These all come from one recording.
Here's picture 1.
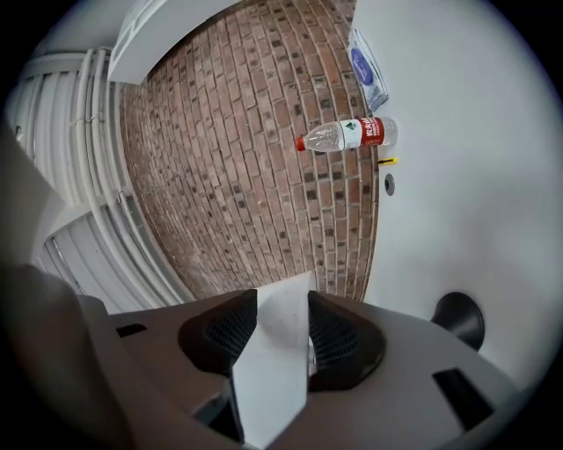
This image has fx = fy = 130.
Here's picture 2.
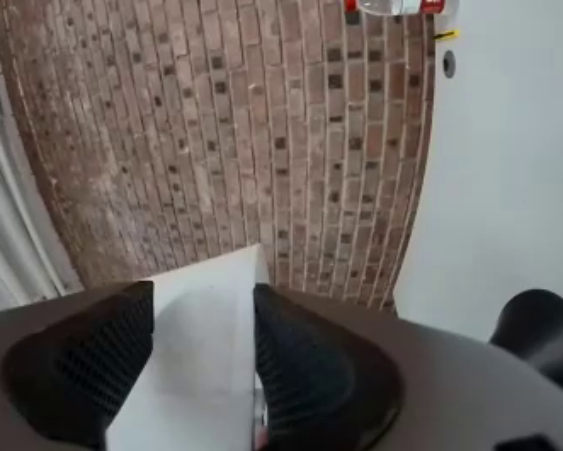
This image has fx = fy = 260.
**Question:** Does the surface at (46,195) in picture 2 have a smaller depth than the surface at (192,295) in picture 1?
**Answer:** yes

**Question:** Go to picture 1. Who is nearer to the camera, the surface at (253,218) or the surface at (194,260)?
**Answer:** surface at (253,218)

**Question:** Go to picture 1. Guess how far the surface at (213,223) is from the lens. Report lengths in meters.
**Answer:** 0.761

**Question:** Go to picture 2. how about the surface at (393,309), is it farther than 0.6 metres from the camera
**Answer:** yes

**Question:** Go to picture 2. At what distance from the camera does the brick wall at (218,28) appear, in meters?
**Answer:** 0.596

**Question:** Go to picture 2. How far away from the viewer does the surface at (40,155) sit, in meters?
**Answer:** 0.905

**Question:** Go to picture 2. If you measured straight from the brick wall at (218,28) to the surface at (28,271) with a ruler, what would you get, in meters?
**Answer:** 1.613

